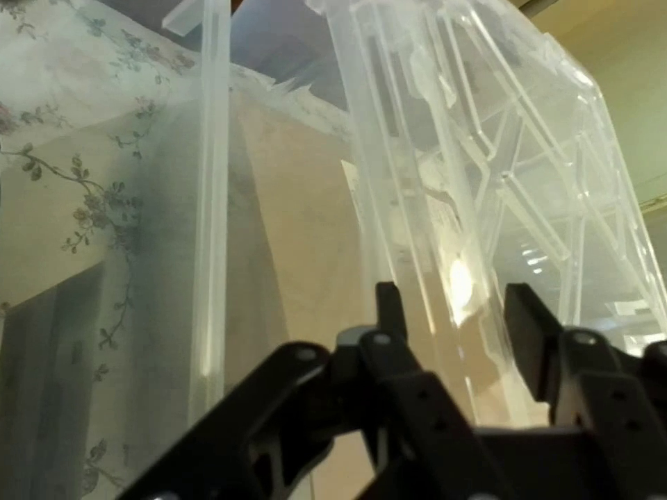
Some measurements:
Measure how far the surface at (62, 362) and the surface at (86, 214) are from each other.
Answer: 0.210 metres
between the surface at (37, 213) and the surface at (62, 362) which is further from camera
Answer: the surface at (37, 213)
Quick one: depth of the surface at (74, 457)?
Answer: 0.180 metres
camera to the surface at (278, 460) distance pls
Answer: 0.102 metres
